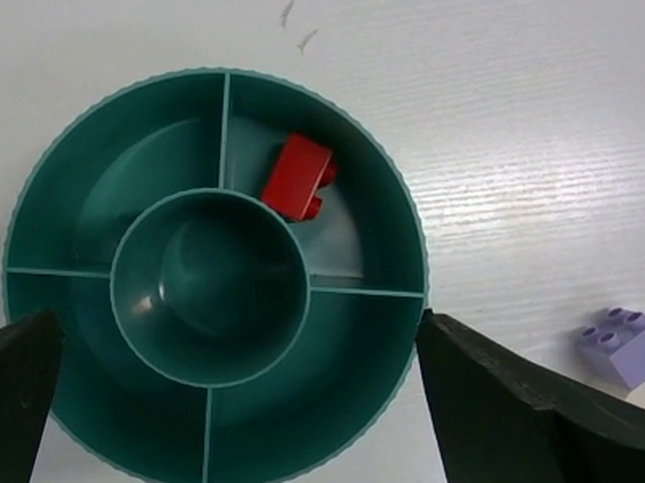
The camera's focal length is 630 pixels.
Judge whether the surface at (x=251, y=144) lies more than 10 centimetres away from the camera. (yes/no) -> yes
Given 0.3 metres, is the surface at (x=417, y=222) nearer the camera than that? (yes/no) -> yes
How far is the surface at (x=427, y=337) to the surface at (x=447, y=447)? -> 2.6 centimetres
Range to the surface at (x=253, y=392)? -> 27.9 centimetres
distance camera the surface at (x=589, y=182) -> 32.5 centimetres
